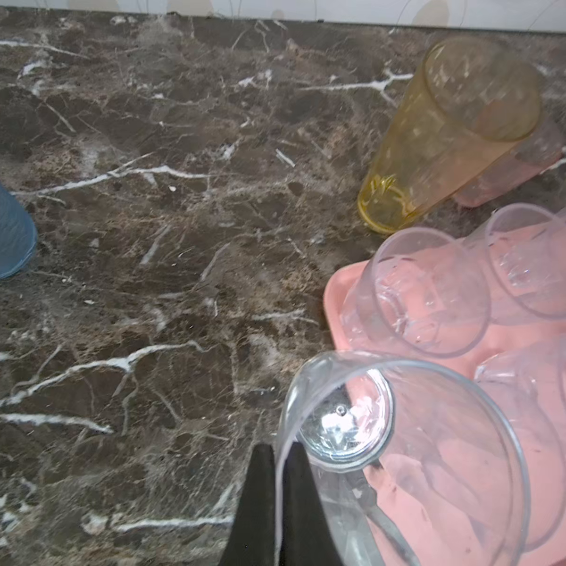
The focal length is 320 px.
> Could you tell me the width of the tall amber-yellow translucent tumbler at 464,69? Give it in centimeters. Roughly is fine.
7cm
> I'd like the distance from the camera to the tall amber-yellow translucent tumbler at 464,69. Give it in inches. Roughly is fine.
9in
